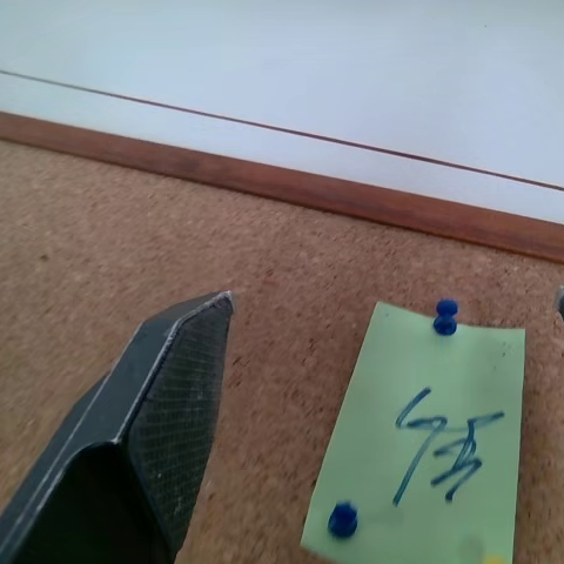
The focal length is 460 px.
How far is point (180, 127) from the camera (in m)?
0.238
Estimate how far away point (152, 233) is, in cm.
19.2
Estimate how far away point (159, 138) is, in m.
0.234
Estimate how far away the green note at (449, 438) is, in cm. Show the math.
Physical size ≈ 5.4 cm
Edges: (333, 431), (518, 443)
Size in the image = √((518 − 333)² + (443 − 431)²) = 185 px
Depth = focal length × physical size ÷ size in the image = 460 × 5.4 ÷ 185 = 13.4 cm
